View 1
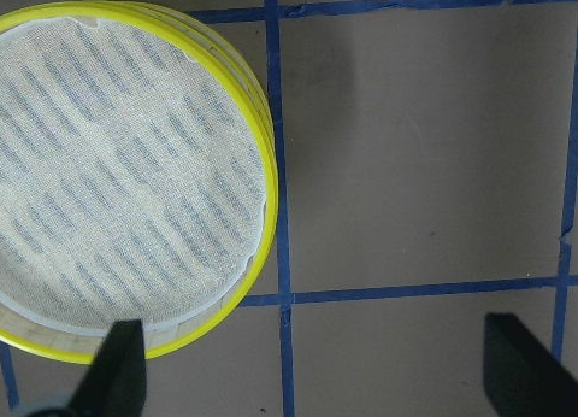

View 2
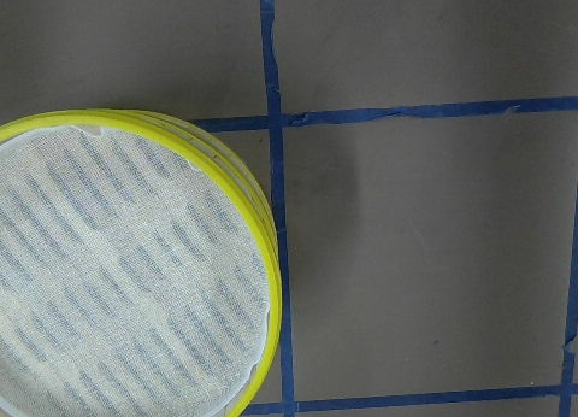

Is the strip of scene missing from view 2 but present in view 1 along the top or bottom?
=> Bottom
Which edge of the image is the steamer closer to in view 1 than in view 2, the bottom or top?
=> Top
